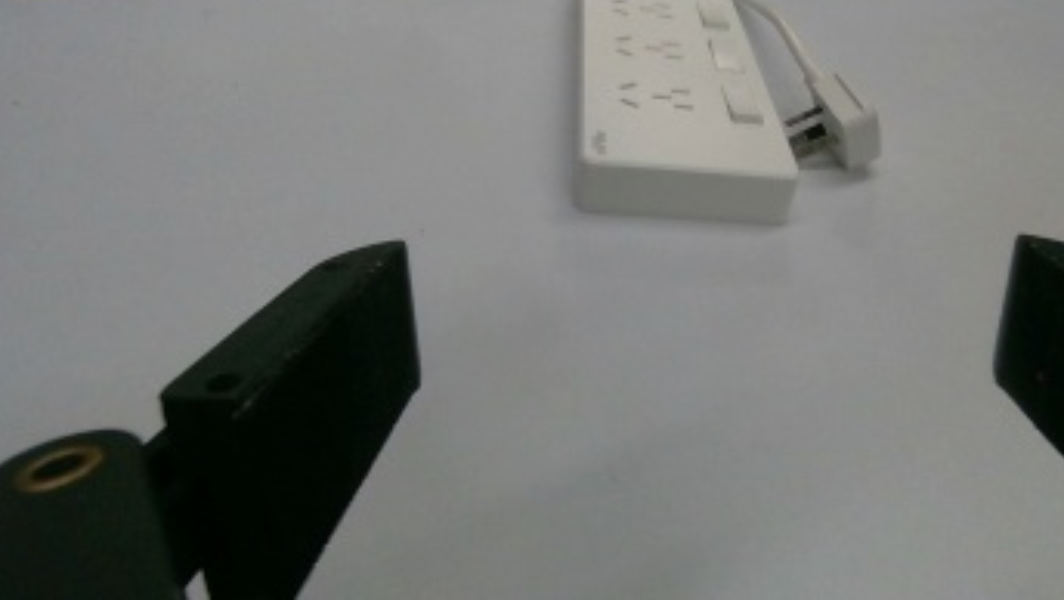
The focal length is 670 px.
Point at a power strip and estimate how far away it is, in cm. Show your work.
Pixel: (669, 91)
Edges: (580, 81), (858, 101)
Span in the image = sqrt((858 - 580)^2 + (101 - 81)^2) = 279 px
Physical span ≈ 12.1 cm
Depth = focal length * physical span / span in the image = 670 * 12.1 / 279 = 29.1 cm
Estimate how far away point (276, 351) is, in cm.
6.9
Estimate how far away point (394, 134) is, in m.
0.28
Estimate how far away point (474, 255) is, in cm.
23.5
